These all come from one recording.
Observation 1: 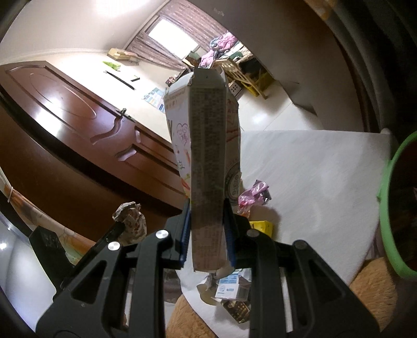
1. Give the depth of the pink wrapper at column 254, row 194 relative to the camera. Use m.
Roughly 0.355 m
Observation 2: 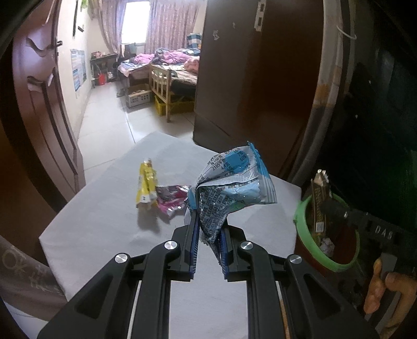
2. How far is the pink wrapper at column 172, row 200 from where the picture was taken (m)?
Roughly 0.336 m
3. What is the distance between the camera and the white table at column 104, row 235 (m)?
Roughly 0.263 m
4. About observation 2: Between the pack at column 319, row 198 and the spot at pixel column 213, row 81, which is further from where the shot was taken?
The spot at pixel column 213, row 81
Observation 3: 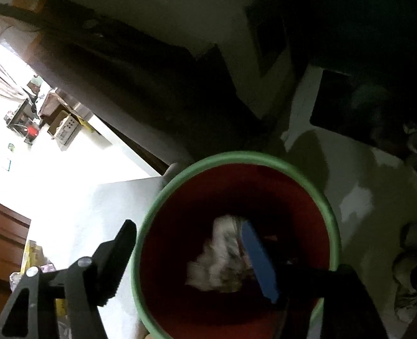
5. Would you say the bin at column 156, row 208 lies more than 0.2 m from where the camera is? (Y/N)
Y
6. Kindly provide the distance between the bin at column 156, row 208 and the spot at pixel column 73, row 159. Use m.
Roughly 1.624 m
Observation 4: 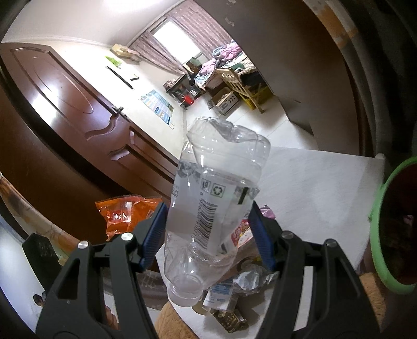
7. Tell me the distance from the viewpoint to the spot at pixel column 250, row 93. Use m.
Roughly 1.375 m
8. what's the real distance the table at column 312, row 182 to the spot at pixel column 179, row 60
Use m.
Roughly 4.611 m
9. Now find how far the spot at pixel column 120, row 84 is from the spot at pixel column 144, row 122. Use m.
Roughly 0.790 m
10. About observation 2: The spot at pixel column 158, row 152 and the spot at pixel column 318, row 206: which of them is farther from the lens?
The spot at pixel column 158, row 152
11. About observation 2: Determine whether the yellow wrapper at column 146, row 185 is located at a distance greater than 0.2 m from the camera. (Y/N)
Y
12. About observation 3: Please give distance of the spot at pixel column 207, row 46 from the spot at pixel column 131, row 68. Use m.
Roughly 0.211 m
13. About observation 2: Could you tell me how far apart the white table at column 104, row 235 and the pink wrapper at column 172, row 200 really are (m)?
Roughly 0.169 m
